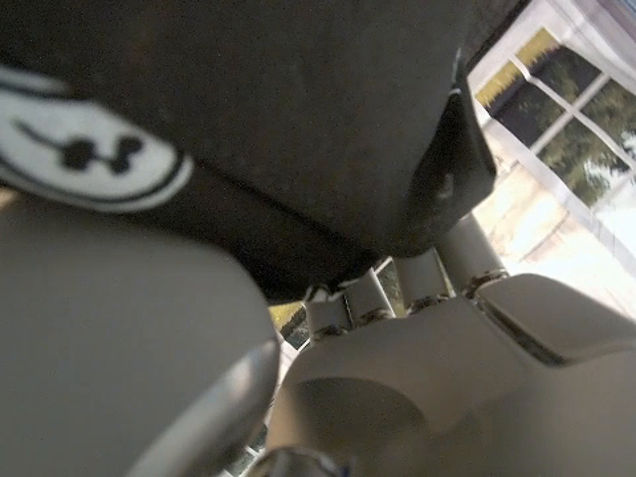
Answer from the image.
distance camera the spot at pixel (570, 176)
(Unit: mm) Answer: 434 mm.
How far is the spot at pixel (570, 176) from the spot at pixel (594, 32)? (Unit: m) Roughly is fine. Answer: 0.23 m.
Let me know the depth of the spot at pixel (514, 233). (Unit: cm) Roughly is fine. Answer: 45 cm.
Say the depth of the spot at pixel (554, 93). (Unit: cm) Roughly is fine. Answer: 45 cm.
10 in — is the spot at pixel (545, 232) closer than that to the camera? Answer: No.
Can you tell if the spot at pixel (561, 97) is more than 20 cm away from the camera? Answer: Yes.
